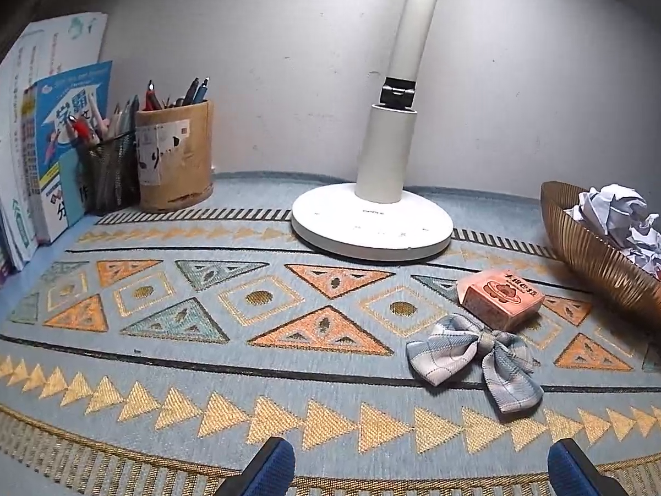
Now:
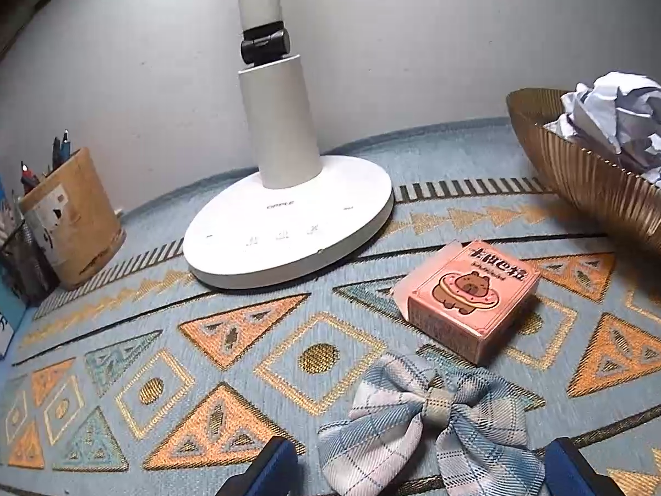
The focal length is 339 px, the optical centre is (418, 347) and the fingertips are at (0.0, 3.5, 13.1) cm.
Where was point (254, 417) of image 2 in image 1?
[356, 329]
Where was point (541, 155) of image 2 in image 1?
[557, 227]
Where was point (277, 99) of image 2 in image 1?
[392, 137]
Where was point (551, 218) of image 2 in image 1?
[552, 274]
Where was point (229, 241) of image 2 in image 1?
[336, 222]
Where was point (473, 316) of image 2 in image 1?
[507, 305]
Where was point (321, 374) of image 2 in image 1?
[405, 317]
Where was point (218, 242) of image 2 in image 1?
[326, 220]
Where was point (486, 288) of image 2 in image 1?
[514, 294]
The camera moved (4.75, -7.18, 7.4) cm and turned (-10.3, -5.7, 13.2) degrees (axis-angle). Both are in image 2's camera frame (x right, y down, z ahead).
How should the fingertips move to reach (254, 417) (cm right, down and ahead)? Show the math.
Same point in image 1: (356, 329)
Lens distortion: noticeable, but triangulation still works here
With the camera's turn undone = (356, 329) rotated by (10.3, 5.7, -13.2) degrees = (380, 279)
Shift in y = 279 - 417 = -138 px
Pixels from centre = 279 - 347 = -68 px
Depth = (focal length · move down - pixels from centre · move ahead) / shift = (339 · (-7.18) - (-68) · 7.4) / (-138) = (-2434.02 - (-503.2)) / (-138) = -1930.82 / (-138) = 14.0 cm
Right of the camera ≈ -7.5 cm
Down from the camera ≈ 3.2 cm
Offset = (right, down, depth) - fingertips = (-7.5, 3.2, 14.0) - (0.0, 3.5, 13.1) = (-7.5, -0.3, 0.9) cm
Between the fingers? no
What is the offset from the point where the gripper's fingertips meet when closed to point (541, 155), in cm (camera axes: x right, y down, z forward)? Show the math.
Same point in image 1: (557, 227)
Lens distortion: too large to triangulate
Depth by eye ≈ 17.0 cm
Right of the camera ≈ 7.4 cm
Down from the camera ≈ -11.5 cm
Offset = (right, down, depth) - fingertips = (7.4, -11.5, 17.0) - (0.0, 3.5, 13.1) = (7.4, -15.0, 3.9) cm
Between the fingers? no
